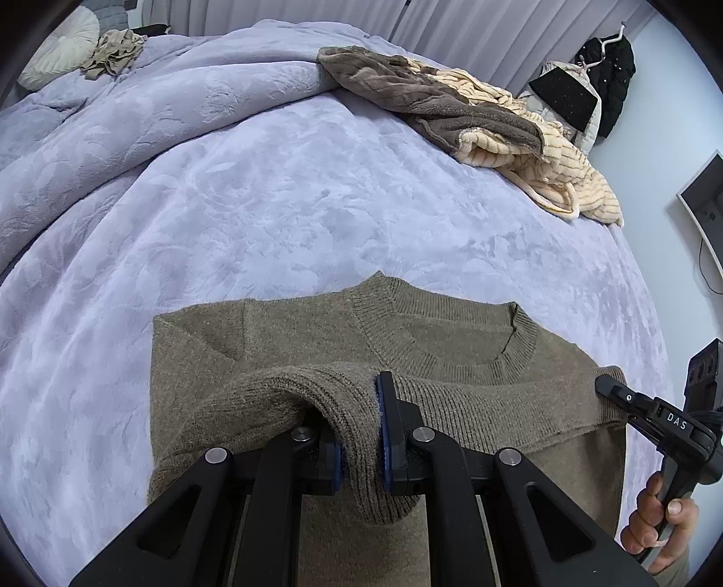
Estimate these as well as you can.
1. Seen from the camera, which is farther off, the spot at (331, 458) or the lavender bedspread at (271, 203)?
The lavender bedspread at (271, 203).
2. The spot at (480, 366) is how far from the lavender bedspread at (271, 203)?
21.8cm.
3. please estimate depth for the olive-brown knit sweater at (271, 334)
16.8cm.
4. Need to know the nearer one: the spot at (397, 202) or the spot at (235, 258).
The spot at (235, 258).
5. how far is it the olive-brown knit sweater at (271, 334) to the spot at (416, 239)
15.3cm.
6. Depth to the spot at (341, 436), please.
8.0cm.
7. Which is nearer to us in this shot, the spot at (416, 239) or the spot at (480, 366)?
The spot at (480, 366).
